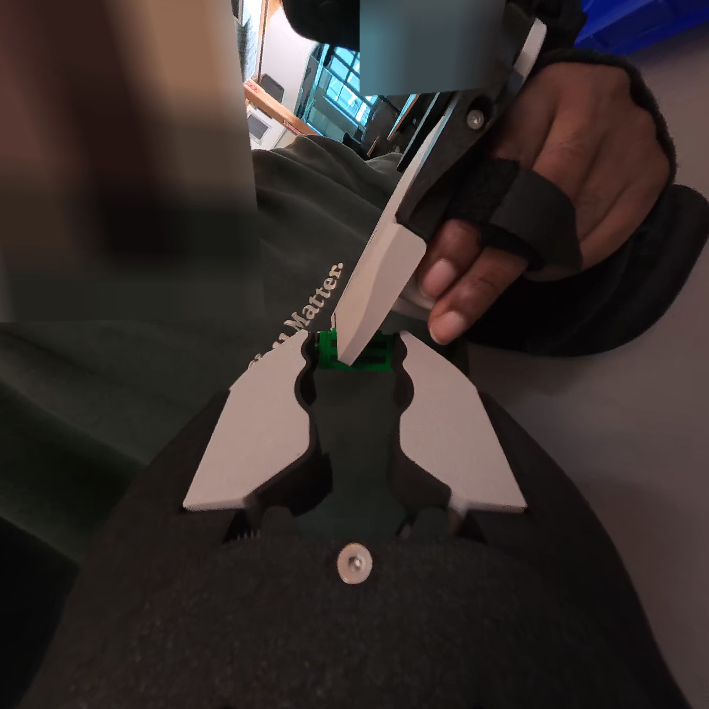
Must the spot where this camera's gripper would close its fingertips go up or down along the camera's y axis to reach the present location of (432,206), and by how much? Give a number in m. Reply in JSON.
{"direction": "up", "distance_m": 0.041}

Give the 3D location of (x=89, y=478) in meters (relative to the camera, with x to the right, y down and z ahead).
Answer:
(-0.172, 0.080, 0.193)

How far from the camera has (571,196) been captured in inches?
4.18

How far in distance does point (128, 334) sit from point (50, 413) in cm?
6.8

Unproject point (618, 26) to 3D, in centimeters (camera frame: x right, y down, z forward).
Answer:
(23.8, -29.6, 26.9)

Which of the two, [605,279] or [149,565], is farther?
[605,279]

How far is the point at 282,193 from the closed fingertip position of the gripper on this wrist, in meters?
0.227

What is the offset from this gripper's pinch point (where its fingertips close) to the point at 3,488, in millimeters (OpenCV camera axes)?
(-198, 84, 24)

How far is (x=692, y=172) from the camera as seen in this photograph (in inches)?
7.56

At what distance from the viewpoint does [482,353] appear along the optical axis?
0.915 feet

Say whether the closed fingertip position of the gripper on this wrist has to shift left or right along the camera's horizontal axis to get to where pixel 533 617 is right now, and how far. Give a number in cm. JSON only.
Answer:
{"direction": "right", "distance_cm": 2.6}

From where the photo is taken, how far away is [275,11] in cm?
417.9

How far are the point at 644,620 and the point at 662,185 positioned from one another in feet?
0.499

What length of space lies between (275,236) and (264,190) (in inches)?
2.29

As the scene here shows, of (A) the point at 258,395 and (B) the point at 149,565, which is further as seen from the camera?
(A) the point at 258,395

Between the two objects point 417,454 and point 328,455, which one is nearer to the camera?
point 417,454

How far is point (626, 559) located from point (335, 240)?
11.30 inches

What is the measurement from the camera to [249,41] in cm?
360.9

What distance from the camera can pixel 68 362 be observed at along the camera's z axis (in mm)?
213

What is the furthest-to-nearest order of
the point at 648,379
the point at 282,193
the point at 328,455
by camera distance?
the point at 282,193 → the point at 328,455 → the point at 648,379

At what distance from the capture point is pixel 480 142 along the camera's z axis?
3.81 inches

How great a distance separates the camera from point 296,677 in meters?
0.038

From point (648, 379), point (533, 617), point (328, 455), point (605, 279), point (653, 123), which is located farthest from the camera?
point (328, 455)

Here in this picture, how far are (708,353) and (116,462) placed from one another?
34.6 cm

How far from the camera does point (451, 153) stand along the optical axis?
91 mm

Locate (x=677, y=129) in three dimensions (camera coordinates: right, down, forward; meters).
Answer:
(0.235, -0.164, 0.217)

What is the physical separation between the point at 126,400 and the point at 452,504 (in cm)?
23.9
